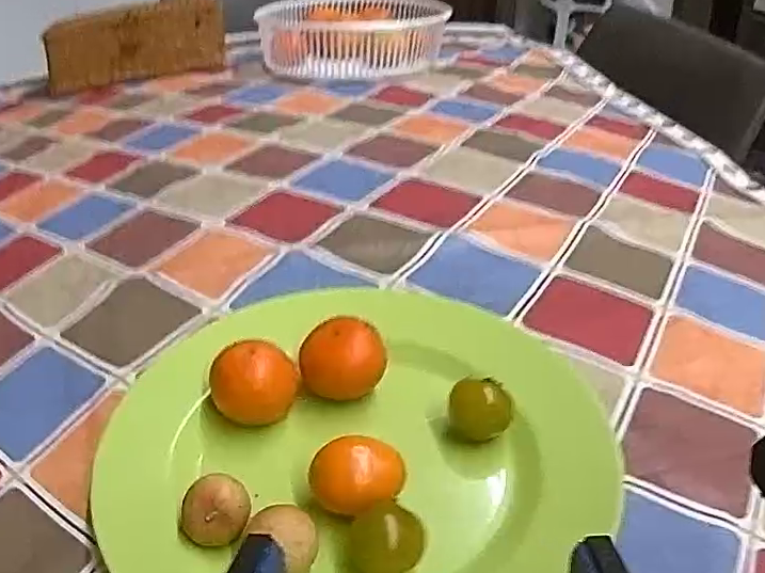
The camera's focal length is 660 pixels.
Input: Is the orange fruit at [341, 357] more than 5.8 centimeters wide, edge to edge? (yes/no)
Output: No.
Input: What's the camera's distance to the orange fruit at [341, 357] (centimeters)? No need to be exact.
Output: About 29 centimeters.
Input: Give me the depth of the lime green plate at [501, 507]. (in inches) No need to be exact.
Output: The depth is 10 inches.
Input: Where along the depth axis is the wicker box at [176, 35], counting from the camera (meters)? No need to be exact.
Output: It's 0.75 meters away.
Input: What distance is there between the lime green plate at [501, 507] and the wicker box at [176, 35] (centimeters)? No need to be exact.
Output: Around 80 centimeters, point to point.
